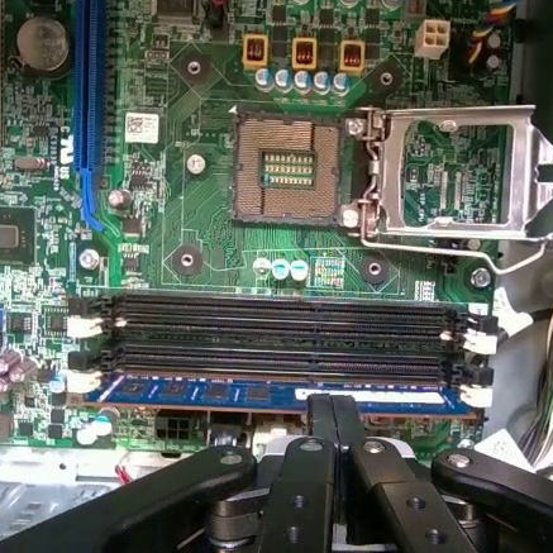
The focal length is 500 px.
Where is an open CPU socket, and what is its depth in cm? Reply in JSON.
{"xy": [287, 168], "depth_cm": 19.7}
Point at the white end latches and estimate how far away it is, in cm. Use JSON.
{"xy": [473, 392], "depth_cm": 18.9}
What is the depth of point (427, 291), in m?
0.203
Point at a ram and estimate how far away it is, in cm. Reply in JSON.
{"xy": [270, 392], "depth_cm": 18.5}
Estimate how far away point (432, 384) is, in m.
0.196
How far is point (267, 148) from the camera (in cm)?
19.6
